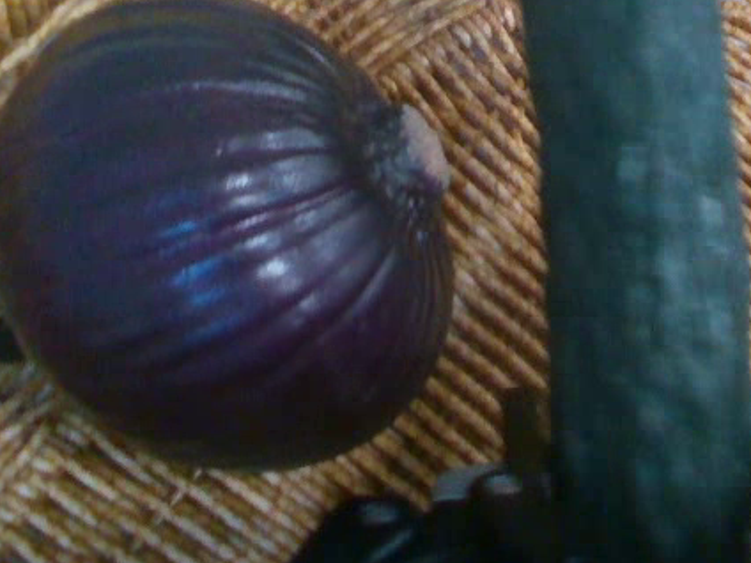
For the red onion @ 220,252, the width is 80mm.
